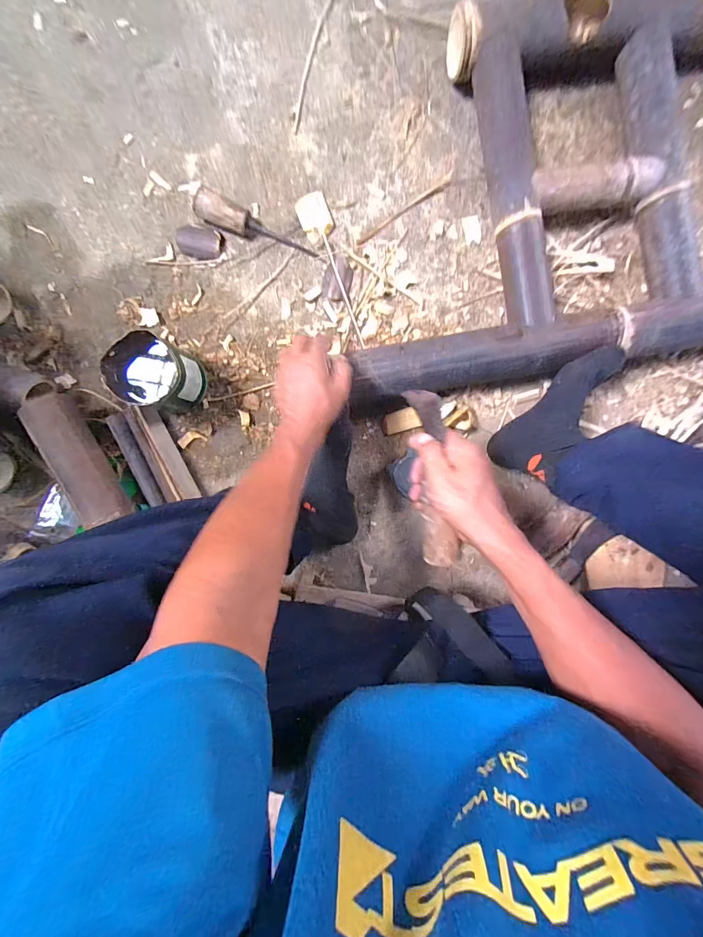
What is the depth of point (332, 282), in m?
0.612
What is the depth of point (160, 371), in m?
0.524
